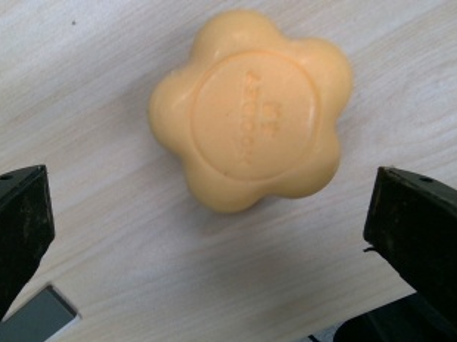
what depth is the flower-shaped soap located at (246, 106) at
9.5 centimeters

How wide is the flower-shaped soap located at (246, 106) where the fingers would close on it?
5.9 centimeters

